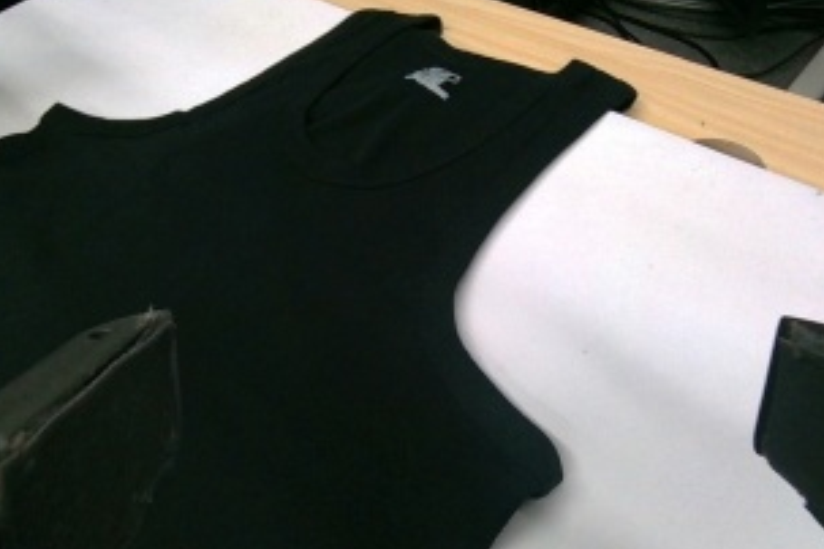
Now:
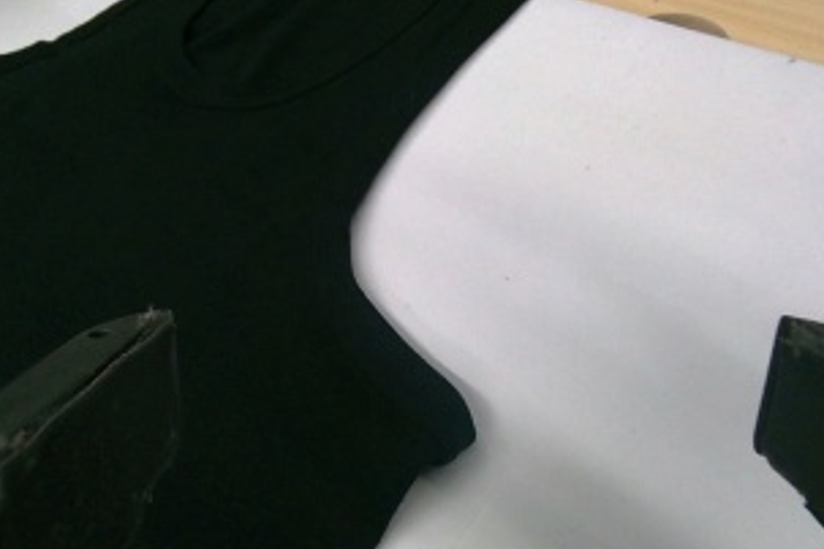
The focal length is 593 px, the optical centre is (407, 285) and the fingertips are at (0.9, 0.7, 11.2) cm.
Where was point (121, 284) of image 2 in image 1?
[256, 325]
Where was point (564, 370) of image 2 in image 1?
[634, 431]
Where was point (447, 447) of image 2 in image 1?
[543, 482]
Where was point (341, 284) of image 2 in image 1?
[448, 343]
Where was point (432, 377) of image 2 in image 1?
[527, 426]
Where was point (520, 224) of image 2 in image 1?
[596, 308]
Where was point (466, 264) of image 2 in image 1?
[552, 337]
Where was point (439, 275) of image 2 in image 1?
[529, 344]
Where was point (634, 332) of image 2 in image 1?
[690, 405]
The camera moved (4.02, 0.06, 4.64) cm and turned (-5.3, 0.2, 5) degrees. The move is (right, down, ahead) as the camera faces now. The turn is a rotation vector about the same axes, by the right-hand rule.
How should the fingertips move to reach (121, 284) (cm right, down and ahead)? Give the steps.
In image 1: (256, 325)
Lens distortion: small
With the camera's turn undone = (256, 325) rotated by (5.3, -0.2, -5) degrees = (256, 283)
Shift in x = 256 - 121 = 135 px
Pixels from centre = 256 - 407 = -151 px
Depth = (focal length · move right - pixels from centre · move ahead) / shift = (593 · 4.02 - (-151) · 4.64) / 135 = (2383.86 - (-700.64)) / 135 = 3084.5 / 135 = 22.8 cm
Right of the camera = (x - centre x) · depth / focal length = (121 - 407) · 22.8 / 593 = -11.0 cm
Down from the camera = (y - centre y) · depth / focal length = (284 - 285) · 22.8 / 593 = 0.0 cm
Offset = (right, down, depth) - fingertips = (-11.0, 0.0, 22.8) - (0.9, 0.7, 11.2) = (-11.9, -0.7, 11.6) cm
Would closing now pinch that exact spot? no
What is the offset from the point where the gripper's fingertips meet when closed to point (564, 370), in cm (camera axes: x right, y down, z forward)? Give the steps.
In image 1: (634, 431)
Lens distortion: small
With the camera's turn undone = (634, 431) rotated by (5.3, -0.2, -5) degrees = (637, 354)
Shift in x = 637 - 564 = 73 px
Pixels from centre = 637 - 407 = 230 px
Depth = (focal length · move right - pixels from centre · move ahead) / shift = (593 · 4.02 - 230 · 4.64) / 73 = (2383.86 - 1067.2) / 73 = 1316.66 / 73 = 18.0 cm
Right of the camera = (x - centre x) · depth / focal length = (564 - 407) · 18.0 / 593 = 4.8 cm
Down from the camera = (y - centre y) · depth / focal length = (370 - 285) · 18.0 / 593 = 2.6 cm
Offset = (right, down, depth) - fingertips = (4.8, 2.6, 18.0) - (0.9, 0.7, 11.2) = (3.9, 1.9, 6.8) cm
Would closing now pinch that exact spot? no
